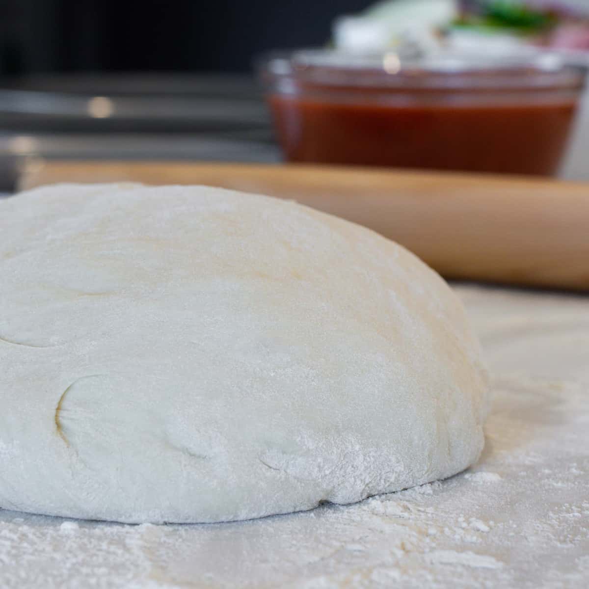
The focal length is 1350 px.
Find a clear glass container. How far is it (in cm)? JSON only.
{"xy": [423, 111], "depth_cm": 64.9}
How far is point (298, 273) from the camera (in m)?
0.439
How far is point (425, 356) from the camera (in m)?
0.438
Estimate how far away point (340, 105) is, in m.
0.657
